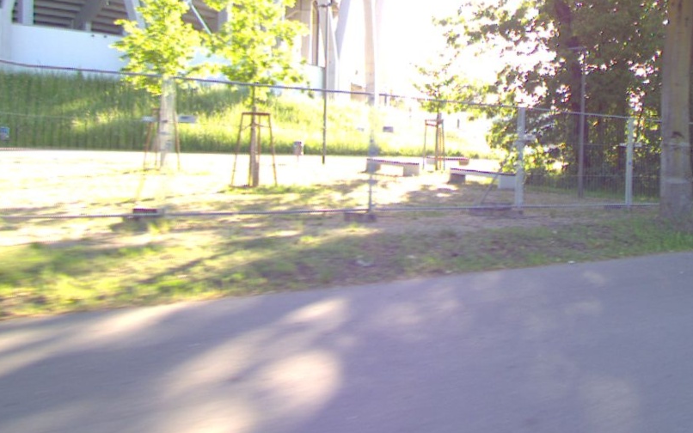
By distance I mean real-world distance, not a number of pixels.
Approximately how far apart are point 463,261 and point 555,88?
1873 cm

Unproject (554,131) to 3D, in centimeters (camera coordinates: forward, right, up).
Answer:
(2758, 682, 269)

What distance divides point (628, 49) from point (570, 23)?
7.44 feet

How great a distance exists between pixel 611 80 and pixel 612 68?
2.42 feet

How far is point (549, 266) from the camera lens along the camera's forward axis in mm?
9436

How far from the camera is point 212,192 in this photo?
18.2m

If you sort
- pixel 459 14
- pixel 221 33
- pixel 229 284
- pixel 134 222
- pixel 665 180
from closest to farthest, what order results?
pixel 229 284
pixel 134 222
pixel 665 180
pixel 221 33
pixel 459 14

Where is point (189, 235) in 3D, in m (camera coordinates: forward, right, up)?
(9.72, -1.75, -0.21)

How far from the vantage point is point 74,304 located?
258 inches

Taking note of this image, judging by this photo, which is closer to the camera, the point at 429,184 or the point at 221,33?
the point at 221,33

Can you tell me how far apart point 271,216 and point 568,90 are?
17.3 m

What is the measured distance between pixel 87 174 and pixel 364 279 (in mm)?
15158

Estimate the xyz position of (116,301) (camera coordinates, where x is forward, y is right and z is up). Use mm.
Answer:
(6735, -1769, -633)

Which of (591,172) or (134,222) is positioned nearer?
(134,222)

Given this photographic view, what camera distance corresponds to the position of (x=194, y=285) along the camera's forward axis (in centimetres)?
743

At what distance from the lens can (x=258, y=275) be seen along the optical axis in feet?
26.1

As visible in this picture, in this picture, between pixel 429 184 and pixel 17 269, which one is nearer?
pixel 17 269

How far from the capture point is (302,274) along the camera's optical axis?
8076mm

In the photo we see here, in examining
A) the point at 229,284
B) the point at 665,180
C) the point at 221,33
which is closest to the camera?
the point at 229,284

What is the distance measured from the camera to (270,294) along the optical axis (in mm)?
7256

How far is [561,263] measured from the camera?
9.76 metres

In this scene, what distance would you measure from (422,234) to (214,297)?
4.34 metres

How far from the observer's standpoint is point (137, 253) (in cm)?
827
